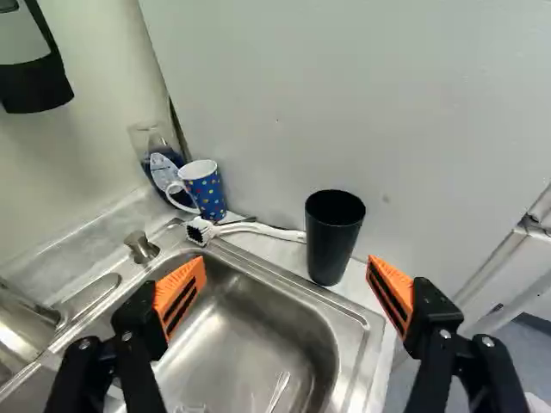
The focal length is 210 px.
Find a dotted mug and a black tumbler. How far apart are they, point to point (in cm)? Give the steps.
Dotted mug: pixel (201, 182), depth ≈ 45.5 cm
Black tumbler: pixel (336, 212), depth ≈ 35.6 cm
Gap in the image plane ≈ 28.0 cm
Depth gap = 45.5 − 35.6 = 9.9 cm
Total distance = √(gap in the image plane² + depth gap²) = √(28.0² + 9.9²) = 29.7 cm
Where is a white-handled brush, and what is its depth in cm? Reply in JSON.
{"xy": [201, 230], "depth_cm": 45.7}
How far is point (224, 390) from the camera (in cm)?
45.0
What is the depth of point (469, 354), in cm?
9.9
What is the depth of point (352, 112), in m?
0.277
